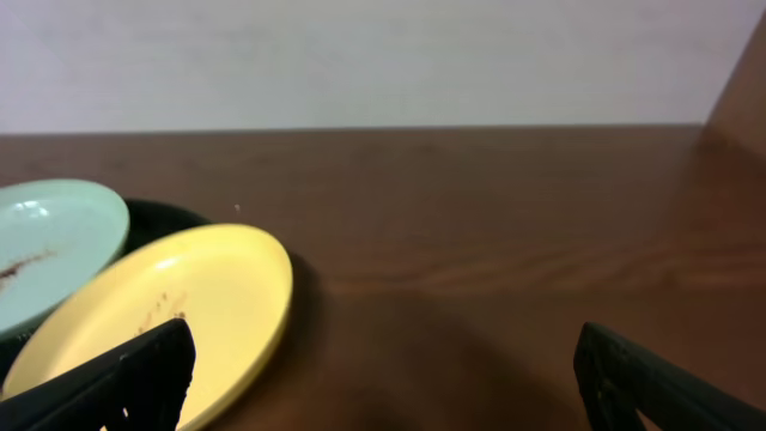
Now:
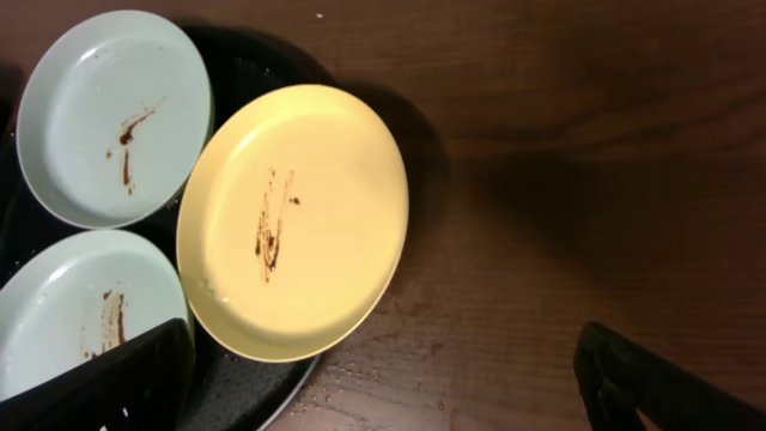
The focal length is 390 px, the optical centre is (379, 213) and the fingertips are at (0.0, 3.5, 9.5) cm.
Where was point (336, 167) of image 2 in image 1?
[230, 288]
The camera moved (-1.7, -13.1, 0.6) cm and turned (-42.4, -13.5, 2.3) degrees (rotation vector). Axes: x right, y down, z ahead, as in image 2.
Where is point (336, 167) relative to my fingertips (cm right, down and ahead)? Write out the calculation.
Same point in image 1: (230, 288)
Lens distortion: small
With the camera's turn undone = (230, 288) rotated by (42.4, 13.5, -2.3) degrees = (316, -17)
Parallax in y = -17 − 167 = -184 px
Pixels from centre = -17 − 213 = -230 px
Depth = (focal length × move down − pixels from centre × move ahead) / parallax = (390 × (-13.1) − (-230) × 0.6) / (-184) = (-5109 − (-138)) / (-184) = -4971 / (-184) = 27.0 cm
Right of the camera = (x − centre x) × depth / focal length = (336 − 379) × 27.0 / 390 = -3.0 cm
Down from the camera = (y − centre y) × depth / focal length = (167 − 213) × 27.0 / 390 = -3.2 cm
From the fingertips = (right, down, depth) − fingertips = (-3.0, -3.2, 27.0) − (0.0, 3.5, 9.5) = (-3.0, -6.7, 17.5) cm
Between the fingers? no
